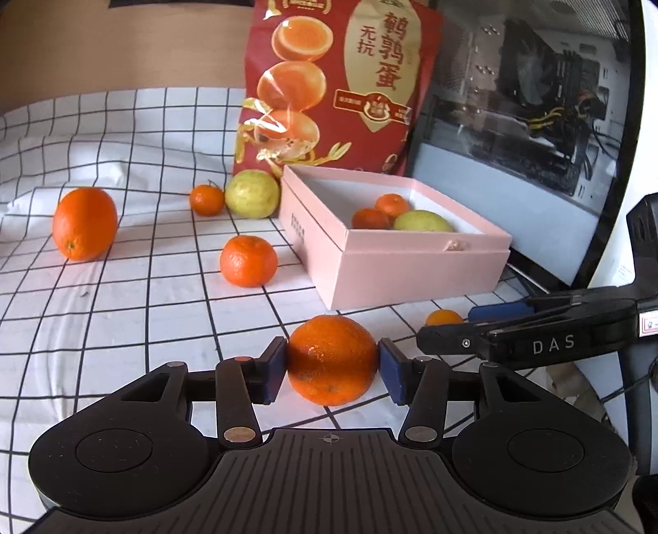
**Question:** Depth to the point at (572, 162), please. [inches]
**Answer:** 13.3 in

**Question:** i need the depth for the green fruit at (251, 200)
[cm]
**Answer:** 33.8 cm

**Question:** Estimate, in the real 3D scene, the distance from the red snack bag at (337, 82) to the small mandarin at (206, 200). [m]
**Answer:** 0.223 m

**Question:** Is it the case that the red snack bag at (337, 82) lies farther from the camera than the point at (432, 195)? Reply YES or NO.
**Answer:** NO

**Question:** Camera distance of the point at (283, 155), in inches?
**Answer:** 15.0 in

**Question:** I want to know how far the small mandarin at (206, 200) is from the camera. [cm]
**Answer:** 34.3 cm

